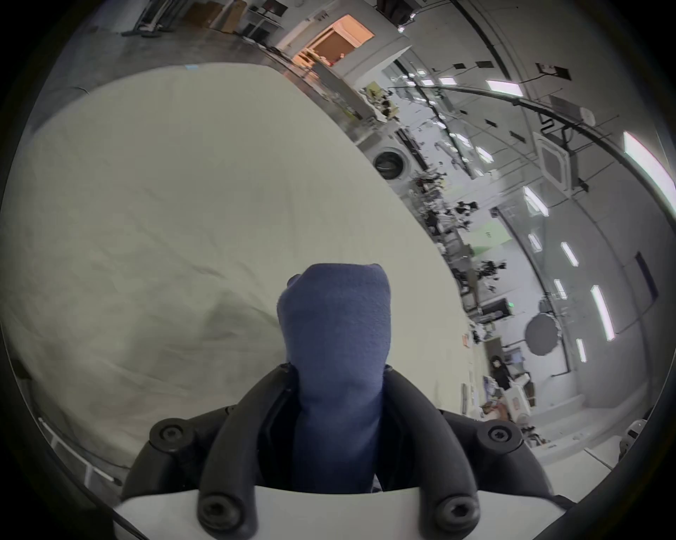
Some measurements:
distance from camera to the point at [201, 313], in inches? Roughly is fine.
7 inches

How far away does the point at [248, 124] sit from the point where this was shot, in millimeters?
337 millimeters

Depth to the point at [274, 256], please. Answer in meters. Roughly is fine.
0.28 meters

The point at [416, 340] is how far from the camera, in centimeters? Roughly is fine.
54 centimeters

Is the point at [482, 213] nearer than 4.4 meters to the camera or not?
nope

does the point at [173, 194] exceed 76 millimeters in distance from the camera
yep

